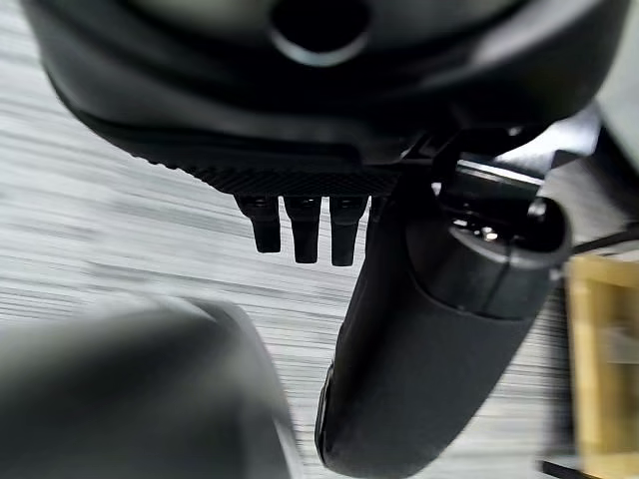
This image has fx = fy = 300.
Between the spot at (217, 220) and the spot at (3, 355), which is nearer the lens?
spot at (3, 355)
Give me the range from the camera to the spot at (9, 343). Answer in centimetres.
15.0
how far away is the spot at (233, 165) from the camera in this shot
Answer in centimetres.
6.0
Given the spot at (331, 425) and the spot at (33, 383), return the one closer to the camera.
spot at (331, 425)
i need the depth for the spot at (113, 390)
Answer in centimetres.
13.0
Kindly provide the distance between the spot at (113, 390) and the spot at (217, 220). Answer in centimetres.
42.1
